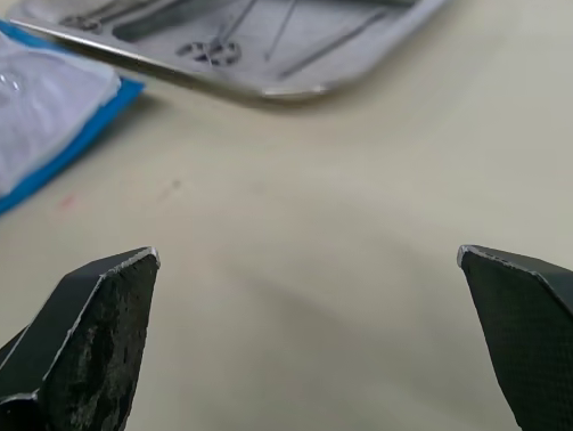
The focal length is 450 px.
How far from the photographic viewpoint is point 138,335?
0.085 m

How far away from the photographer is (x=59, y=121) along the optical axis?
24.9 centimetres

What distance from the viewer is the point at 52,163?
0.771 feet

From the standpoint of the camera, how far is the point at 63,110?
0.253 meters

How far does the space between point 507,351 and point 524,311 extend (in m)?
0.011

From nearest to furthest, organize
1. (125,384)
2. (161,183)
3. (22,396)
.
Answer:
1. (22,396)
2. (125,384)
3. (161,183)

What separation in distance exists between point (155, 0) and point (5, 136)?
0.191m

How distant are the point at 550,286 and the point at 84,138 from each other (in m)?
0.237

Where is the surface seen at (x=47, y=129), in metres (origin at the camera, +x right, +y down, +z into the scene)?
(-0.137, -0.050, 0.249)

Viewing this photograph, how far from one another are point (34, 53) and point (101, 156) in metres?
0.107

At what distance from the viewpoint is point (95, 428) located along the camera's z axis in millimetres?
63

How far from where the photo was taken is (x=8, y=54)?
288 millimetres

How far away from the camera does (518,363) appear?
0.259 feet

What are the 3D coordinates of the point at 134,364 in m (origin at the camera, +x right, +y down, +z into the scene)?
(-0.029, 0.028, 0.082)

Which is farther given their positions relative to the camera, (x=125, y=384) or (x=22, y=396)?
(x=125, y=384)

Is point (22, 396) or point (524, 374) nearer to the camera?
point (22, 396)

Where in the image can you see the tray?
(344, 76)

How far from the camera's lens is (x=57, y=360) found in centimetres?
5.5
